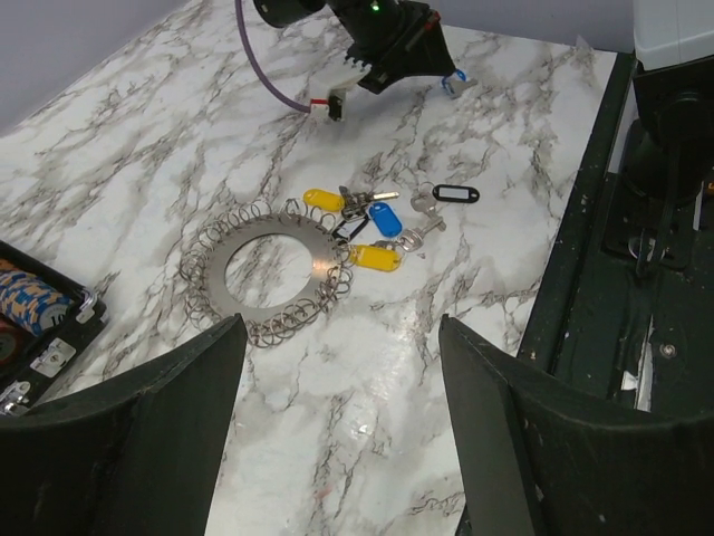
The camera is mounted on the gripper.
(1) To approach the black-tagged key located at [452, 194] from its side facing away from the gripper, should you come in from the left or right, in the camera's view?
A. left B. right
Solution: B
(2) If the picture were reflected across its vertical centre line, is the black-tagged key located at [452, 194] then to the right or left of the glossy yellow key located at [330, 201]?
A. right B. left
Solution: B
